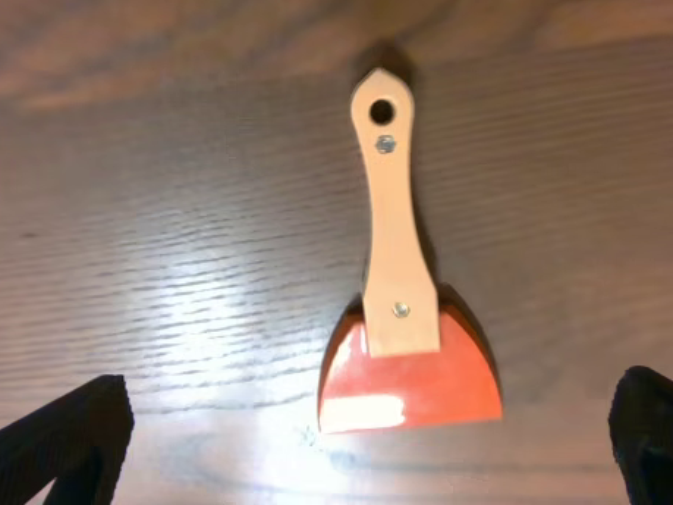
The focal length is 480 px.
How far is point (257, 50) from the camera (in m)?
0.20
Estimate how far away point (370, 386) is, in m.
0.24
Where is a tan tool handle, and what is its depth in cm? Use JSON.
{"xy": [401, 301], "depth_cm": 21.7}
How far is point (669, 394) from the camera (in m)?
0.08
